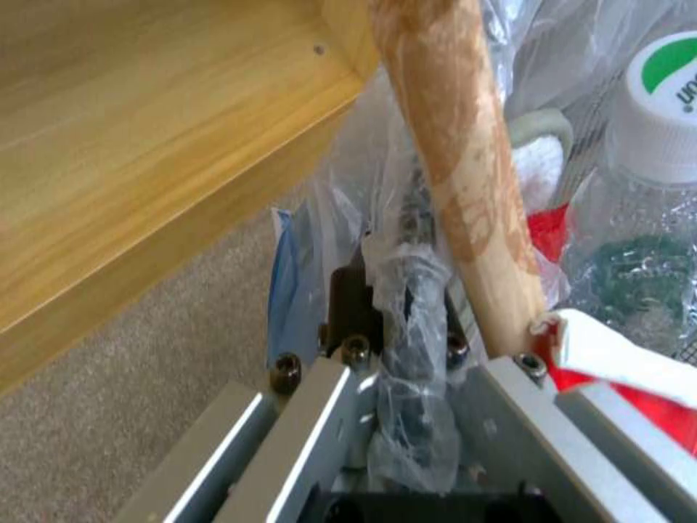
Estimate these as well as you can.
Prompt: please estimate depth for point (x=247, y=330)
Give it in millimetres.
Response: Approximately 425 mm

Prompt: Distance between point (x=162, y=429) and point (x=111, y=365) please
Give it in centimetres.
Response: Approximately 7.6 cm

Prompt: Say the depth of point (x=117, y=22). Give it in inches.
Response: Approximately 15.4 in

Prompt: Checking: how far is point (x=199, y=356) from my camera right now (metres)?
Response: Approximately 0.401 m

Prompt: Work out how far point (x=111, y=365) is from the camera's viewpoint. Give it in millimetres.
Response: Approximately 374 mm

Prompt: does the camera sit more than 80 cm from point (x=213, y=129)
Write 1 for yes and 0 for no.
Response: 0

